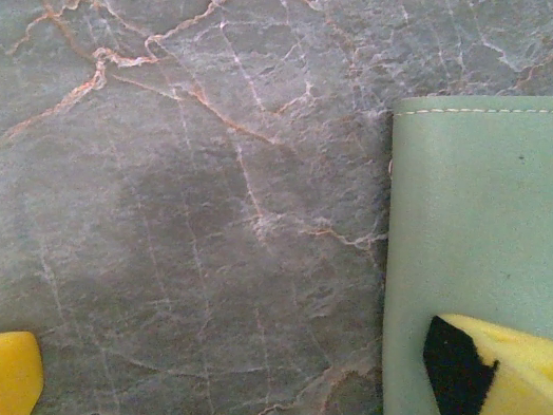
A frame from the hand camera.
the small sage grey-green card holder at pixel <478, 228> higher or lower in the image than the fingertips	higher
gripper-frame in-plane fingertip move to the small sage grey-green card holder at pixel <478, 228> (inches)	right: 2.1 and up: 1.0
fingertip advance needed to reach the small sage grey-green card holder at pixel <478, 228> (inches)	0.3
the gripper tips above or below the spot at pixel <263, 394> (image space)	above
